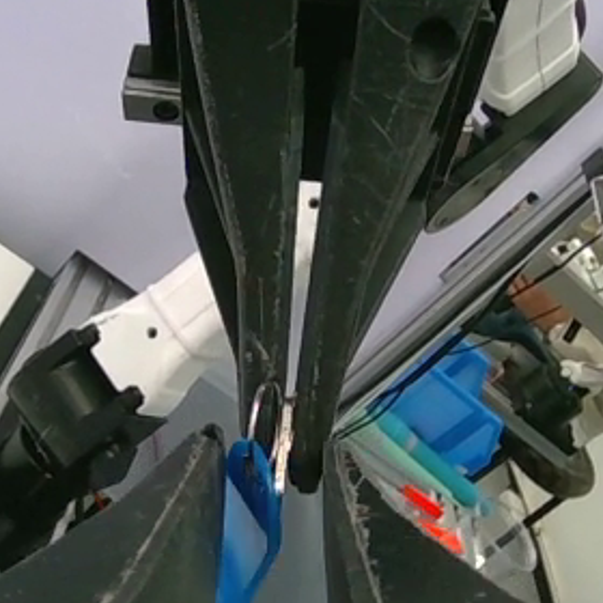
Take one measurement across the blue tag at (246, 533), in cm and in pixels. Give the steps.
True size ≈ 1.0 cm
Edges: (223, 532), (281, 536)
Size in pixels = √((281 - 223)² + (536 - 532)²) = 58 px
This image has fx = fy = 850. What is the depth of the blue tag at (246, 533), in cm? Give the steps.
Distance from the camera = focal length × true size / size in pixels = 850 × 1.0 / 58 = 14.7 cm
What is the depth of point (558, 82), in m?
0.450
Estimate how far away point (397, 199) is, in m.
0.146
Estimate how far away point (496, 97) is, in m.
0.443
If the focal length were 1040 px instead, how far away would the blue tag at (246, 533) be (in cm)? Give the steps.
Distance from the camera = focal length × true size / size in pixels = 1040 × 1.0 / 58 = 17.9 cm
